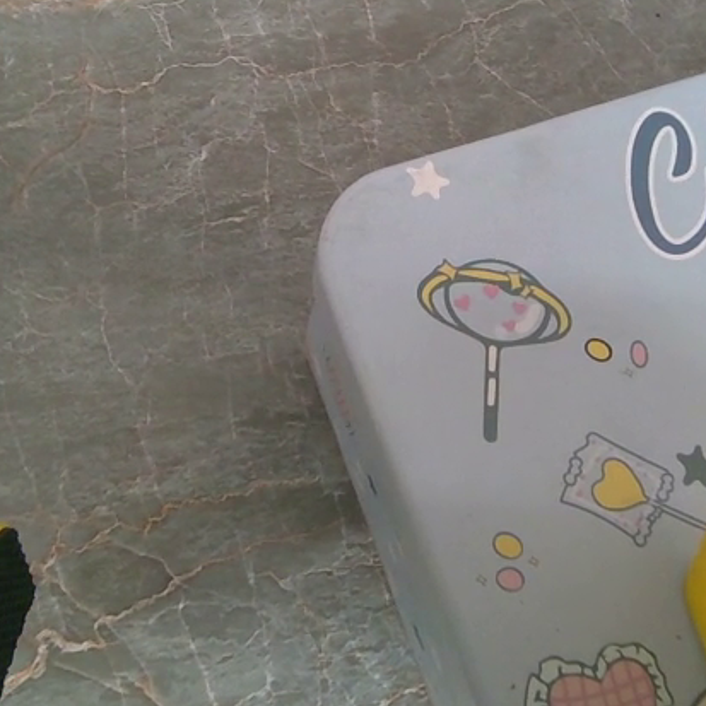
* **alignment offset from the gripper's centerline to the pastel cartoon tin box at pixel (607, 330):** Right: 0.036 m, then up: 0.027 m.
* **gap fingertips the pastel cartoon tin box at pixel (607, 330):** 0.048 m.
